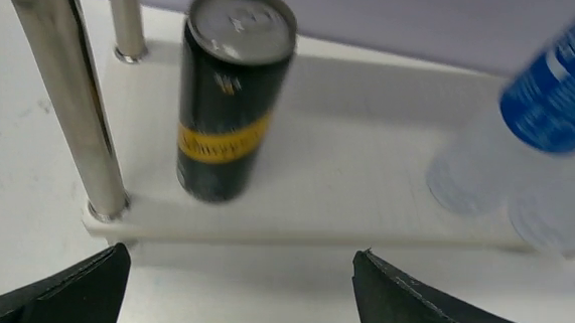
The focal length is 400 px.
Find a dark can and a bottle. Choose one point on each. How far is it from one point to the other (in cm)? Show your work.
Dark can: pixel (240, 36), depth ≈ 18.2 cm
Bottle: pixel (522, 140), depth ≈ 25.8 cm
Offset in the image plane ≈ 18.7 cm
Depth offset = 25.8 - 18.2 = 7.6 cm
Total distance = √(offset in the image plane² + depth offset²) = √(18.7² + 7.6²) = 20.2 cm
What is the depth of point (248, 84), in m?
0.190
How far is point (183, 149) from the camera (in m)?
0.256
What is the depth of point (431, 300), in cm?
9.4
